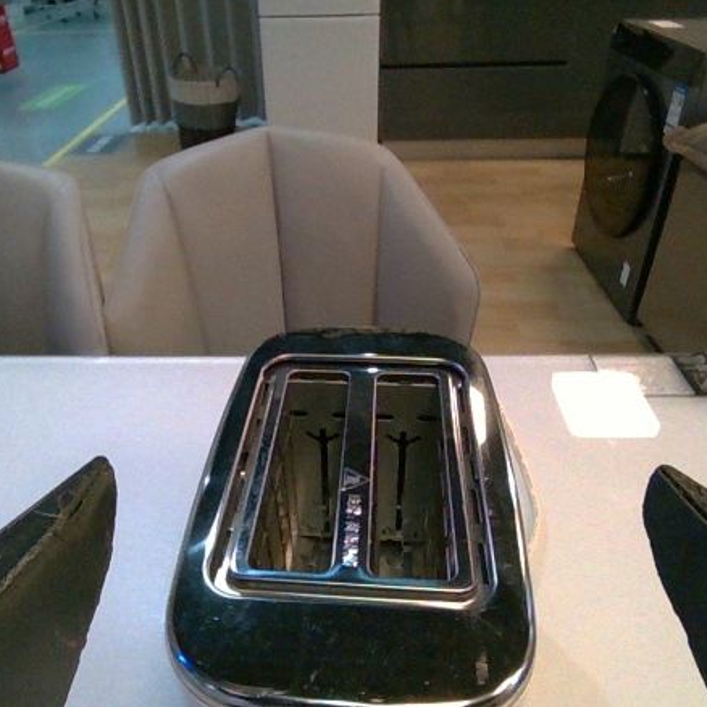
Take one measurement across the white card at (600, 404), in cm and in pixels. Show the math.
Real size: about 9.5 cm
Opposite edges: (557, 404), (649, 404)
Size in pixels = 649 - 557 = 92 px
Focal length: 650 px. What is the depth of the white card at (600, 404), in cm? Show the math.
Depth = focal length * real size / size in pixels = 650 * 9.5 / 92 = 67.1 cm
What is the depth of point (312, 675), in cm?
23.3
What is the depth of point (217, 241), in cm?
87.0
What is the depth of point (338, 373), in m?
0.387
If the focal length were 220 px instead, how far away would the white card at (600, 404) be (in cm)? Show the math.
Depth = focal length * real size / size in pixels = 220 * 9.5 / 92 = 22.7 cm
